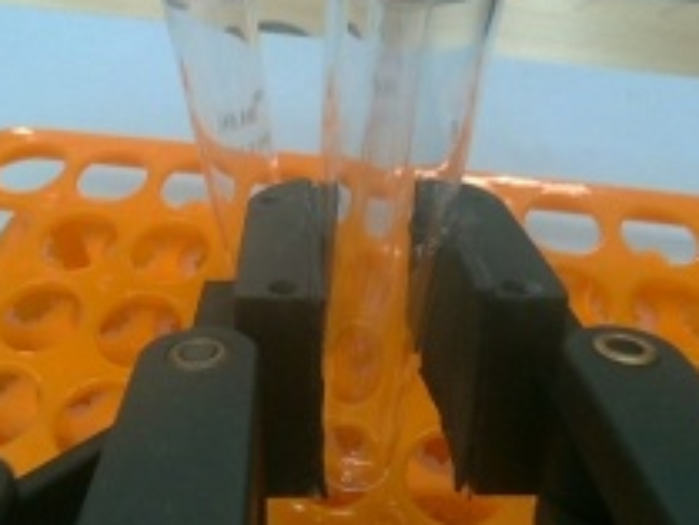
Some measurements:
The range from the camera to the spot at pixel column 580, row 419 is 7.1 centimetres.
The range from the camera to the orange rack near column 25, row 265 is 16.3 centimetres.
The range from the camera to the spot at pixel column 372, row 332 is 9.2 centimetres.
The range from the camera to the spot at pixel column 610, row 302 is 16.1 centimetres.
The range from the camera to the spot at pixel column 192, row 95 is 12.7 centimetres.
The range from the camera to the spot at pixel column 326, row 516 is 12.7 centimetres.
